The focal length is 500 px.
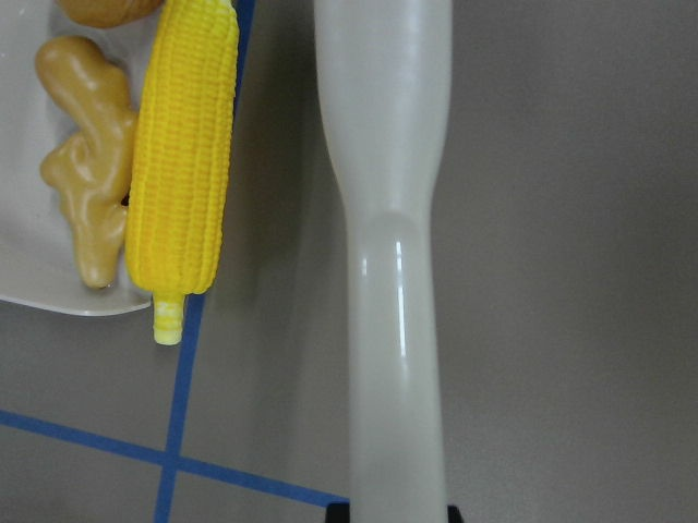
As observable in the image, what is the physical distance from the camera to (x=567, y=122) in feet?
0.887

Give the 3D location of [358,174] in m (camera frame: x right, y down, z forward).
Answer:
(0.002, -0.023, 0.136)

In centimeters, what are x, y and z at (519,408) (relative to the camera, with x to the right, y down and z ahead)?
(10.0, 8.8, 29.7)

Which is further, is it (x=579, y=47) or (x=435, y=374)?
(x=579, y=47)

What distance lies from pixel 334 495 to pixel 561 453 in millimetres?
141

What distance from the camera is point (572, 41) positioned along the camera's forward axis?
0.264m

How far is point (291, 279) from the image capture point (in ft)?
0.981

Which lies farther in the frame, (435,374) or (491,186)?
(491,186)

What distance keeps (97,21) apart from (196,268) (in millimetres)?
141

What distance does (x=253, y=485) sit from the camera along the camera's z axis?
323mm

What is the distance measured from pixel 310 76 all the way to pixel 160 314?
0.508 feet

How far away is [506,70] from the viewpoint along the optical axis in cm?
26.9

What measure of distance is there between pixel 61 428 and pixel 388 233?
306 mm

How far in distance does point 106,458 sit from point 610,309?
327 millimetres

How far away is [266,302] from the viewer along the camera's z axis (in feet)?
0.995

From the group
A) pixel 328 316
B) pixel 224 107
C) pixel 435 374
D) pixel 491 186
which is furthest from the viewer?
pixel 328 316

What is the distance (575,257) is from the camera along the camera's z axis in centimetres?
28.1

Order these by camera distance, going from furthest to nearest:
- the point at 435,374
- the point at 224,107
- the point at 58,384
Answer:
the point at 58,384, the point at 224,107, the point at 435,374

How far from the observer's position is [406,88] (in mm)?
135

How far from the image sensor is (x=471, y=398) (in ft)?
0.983

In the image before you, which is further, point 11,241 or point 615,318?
point 11,241

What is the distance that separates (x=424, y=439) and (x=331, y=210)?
0.592 ft

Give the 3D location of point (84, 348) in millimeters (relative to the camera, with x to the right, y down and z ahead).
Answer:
(-170, 56, 321)
